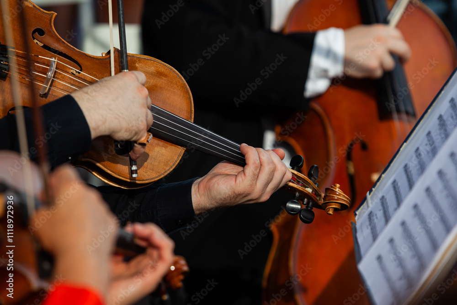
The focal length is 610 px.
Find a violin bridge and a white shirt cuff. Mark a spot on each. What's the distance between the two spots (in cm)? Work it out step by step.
Violin bridge: at (48, 78), depth ≈ 61.1 cm
White shirt cuff: at (325, 61), depth ≈ 90.3 cm
Difference in the image plane ≈ 32.7 cm
Depth difference = 90.3 - 61.1 = 29.2 cm
Total distance = sqrt(difference in the image plane^2 + depth difference^2) = sqrt(32.7^2 + 29.2^2) = 43.8 cm
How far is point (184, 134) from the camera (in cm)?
65.3
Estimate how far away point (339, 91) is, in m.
0.898
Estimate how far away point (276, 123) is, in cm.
95.6
